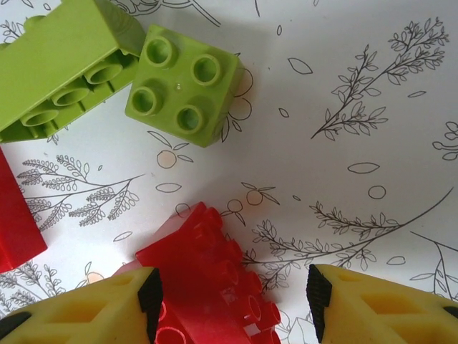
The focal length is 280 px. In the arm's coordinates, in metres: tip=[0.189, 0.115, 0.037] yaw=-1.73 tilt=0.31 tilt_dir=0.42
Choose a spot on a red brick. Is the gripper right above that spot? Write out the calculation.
Red brick: at (208, 265)
Where the gripper would land: (234, 278)
Error right in the image ≈ -0.008 m
Error up in the image ≈ 0.006 m
Image right, in the arm's axes = (cos(yaw), sin(yaw)) = (cos(-1.73), sin(-1.73)) = (-0.159, -0.987)
Image up, in the arm's axes = (-sin(yaw), cos(yaw)) = (0.987, -0.159)
Move = error right · image right + error up · image up = -0.008 · (-0.159, -0.987) + 0.006 · (0.987, -0.159) = (0.007, 0.007) m
Goal = tip + move = (0.189, 0.115) + (0.007, 0.007) = (0.196, 0.122) m
Distance to move = √(0.007² + 0.007²) = 0.010 m
Lined up (within 0.02 m)? 0.010 < 0.02, so yes
